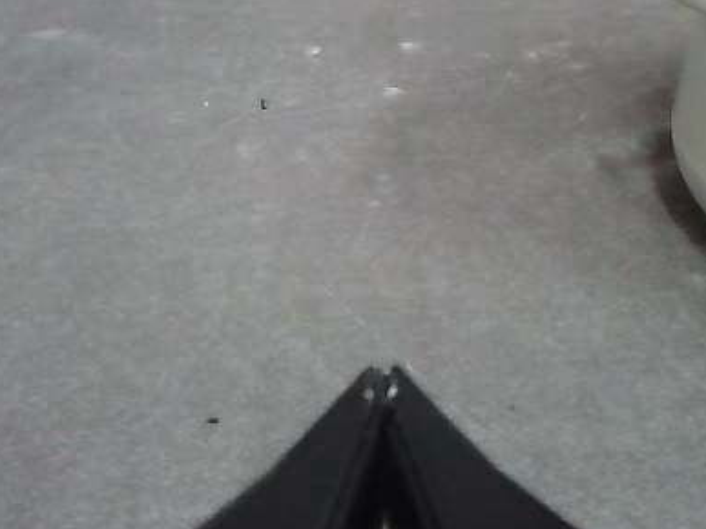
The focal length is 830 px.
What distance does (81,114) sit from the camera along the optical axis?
0.480 metres

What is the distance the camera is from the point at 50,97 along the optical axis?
19.68 inches

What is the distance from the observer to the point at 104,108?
483mm

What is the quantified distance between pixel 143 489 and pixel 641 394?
0.168m

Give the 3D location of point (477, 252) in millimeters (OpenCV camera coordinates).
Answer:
(54, -5, 357)

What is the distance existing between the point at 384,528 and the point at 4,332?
0.807 ft

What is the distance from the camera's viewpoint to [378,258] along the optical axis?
35.6 centimetres

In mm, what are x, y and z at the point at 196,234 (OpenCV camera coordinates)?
(-70, -14, 375)

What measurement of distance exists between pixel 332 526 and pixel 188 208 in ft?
1.055

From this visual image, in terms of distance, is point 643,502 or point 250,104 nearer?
point 643,502

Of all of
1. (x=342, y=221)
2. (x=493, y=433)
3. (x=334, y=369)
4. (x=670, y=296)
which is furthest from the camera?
(x=342, y=221)

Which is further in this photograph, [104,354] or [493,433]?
[104,354]

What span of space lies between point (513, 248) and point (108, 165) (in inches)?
8.38

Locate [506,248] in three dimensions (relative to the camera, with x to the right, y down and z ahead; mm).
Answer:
(67, -7, 358)

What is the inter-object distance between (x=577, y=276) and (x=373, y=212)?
10.0 cm

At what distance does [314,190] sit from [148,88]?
0.538 feet

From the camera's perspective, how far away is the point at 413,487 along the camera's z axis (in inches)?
3.64

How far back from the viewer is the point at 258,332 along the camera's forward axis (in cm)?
32.0

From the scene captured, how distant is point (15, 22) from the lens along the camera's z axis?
610 mm

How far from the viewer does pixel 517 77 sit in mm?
503

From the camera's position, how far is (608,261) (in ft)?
1.141

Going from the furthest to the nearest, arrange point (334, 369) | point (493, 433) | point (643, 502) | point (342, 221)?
point (342, 221)
point (334, 369)
point (493, 433)
point (643, 502)
